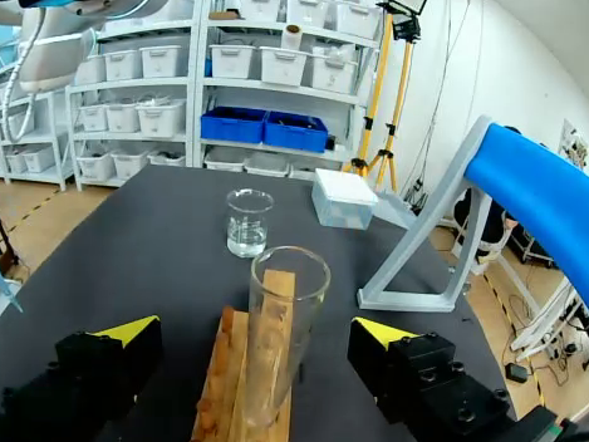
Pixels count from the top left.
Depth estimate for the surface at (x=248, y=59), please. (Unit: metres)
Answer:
1.47 meters
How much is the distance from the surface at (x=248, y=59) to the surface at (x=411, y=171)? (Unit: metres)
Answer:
1.79 meters
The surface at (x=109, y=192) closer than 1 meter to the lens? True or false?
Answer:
false
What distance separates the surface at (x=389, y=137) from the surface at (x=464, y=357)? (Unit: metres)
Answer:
1.78 meters
